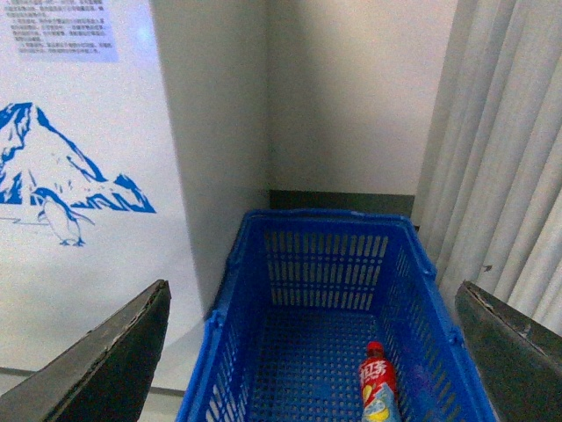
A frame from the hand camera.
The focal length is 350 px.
How far into the scene is the drink at [378, 383], counting from the camera? 60.2 centimetres.
what's the real distance the drink at [378, 383] to point [376, 315] 18.0 centimetres.
In this picture, how far from the camera is point [376, 315]? 76.1 centimetres.
Camera distance of point [13, 226]? 40.8 centimetres.
What depth does the camera see point [450, 184] at? 79.2 centimetres.
Please compare point [291, 282] and point [483, 105] and say which is nearer to the camera. Point [483, 105].
Tell me how far into the scene point [371, 376] sits, measured from the camera. 61.9 centimetres.
